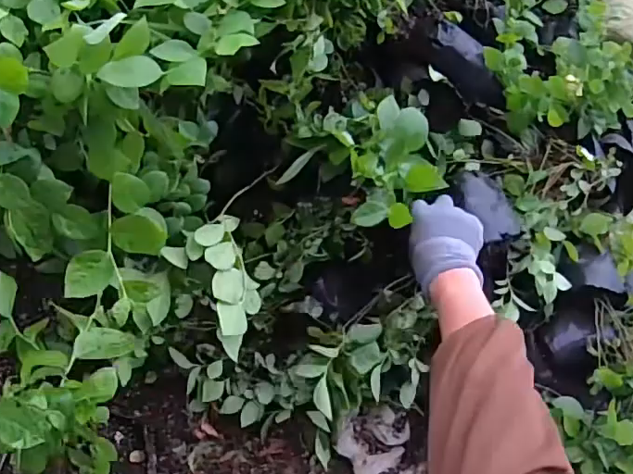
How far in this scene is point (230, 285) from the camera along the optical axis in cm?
50.1

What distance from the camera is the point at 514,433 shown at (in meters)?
0.362

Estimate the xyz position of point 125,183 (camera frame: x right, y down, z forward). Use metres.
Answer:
(-0.152, -0.045, 0.441)

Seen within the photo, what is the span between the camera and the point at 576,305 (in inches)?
28.36

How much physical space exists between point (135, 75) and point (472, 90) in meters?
0.505

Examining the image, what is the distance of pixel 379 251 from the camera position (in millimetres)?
694

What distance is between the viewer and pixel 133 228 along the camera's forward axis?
44.9 cm

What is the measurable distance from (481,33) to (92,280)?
0.652m

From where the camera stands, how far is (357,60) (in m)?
0.693

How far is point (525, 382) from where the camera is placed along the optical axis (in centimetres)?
41.0

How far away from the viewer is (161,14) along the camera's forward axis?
47.1cm

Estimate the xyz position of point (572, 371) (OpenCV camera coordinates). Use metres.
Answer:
(0.359, 0.170, 0.712)

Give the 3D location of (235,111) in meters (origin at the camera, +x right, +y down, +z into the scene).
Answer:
(-0.097, -0.158, 0.700)

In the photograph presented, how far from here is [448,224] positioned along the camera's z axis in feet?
2.025
